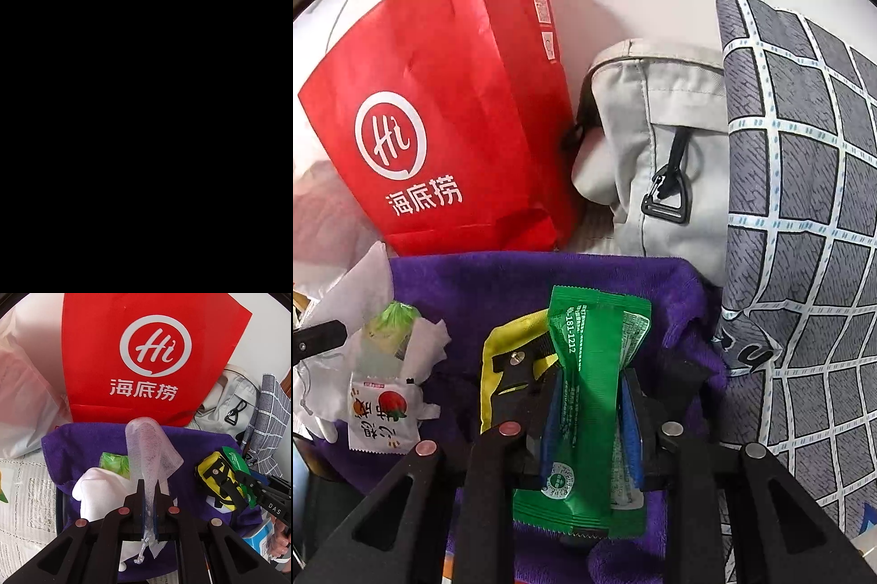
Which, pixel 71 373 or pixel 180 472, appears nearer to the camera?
pixel 71 373

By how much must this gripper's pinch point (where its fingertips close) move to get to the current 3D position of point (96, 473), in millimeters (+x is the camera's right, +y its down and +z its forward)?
(-51, -10, 0)

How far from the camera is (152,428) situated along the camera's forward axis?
0.531 feet

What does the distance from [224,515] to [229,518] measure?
0.016 meters

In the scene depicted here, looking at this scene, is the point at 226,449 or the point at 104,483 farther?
the point at 226,449

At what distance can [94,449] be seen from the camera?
0.193m

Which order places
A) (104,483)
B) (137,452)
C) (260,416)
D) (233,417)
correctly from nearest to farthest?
(104,483) → (137,452) → (260,416) → (233,417)

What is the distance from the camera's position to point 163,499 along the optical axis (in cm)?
8.8

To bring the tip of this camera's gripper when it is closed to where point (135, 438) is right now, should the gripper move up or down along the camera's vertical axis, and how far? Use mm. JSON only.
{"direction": "up", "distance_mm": 44}

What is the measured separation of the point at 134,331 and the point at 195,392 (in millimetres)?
131

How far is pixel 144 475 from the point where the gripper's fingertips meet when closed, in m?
0.010

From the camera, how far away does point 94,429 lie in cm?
19.0

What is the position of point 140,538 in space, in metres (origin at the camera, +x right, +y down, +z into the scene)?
(-0.003, 0.055, 0.062)

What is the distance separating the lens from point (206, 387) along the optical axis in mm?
195

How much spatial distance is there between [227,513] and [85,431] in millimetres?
277

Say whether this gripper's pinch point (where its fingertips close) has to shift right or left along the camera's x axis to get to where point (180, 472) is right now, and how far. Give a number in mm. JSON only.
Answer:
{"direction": "right", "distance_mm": 57}

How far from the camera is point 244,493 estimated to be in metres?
0.162

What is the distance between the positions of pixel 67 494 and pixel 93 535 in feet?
0.334

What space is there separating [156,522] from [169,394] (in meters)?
0.174

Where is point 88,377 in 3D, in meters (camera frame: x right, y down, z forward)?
(-0.074, -0.080, 0.156)

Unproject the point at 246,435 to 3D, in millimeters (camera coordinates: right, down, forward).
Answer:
(231, -12, 255)

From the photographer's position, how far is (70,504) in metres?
0.133

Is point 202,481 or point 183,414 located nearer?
point 202,481

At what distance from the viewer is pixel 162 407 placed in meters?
0.217

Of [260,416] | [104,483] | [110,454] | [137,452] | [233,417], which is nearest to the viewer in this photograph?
[104,483]

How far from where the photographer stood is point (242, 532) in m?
0.145

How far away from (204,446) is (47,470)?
286mm
